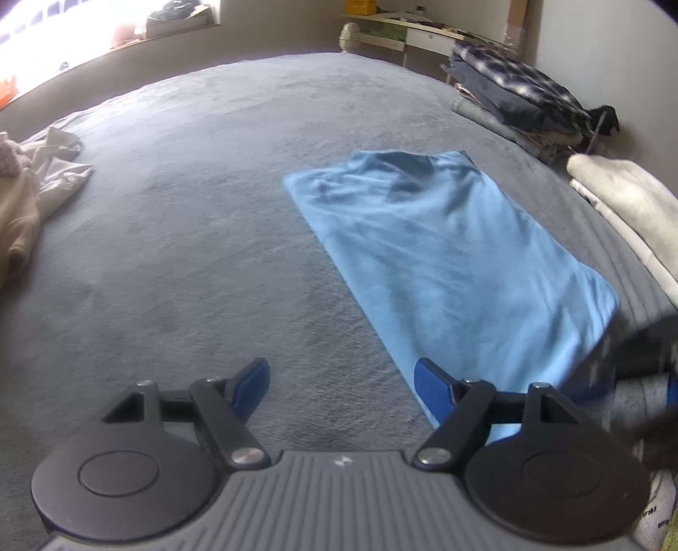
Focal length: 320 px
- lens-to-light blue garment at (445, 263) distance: 10.2 inches
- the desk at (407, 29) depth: 49.7 inches
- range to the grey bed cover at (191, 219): 10.8 inches
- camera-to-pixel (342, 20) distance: 57.0 inches
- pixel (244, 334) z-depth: 8.1 inches
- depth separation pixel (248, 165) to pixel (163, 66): 30.3 inches
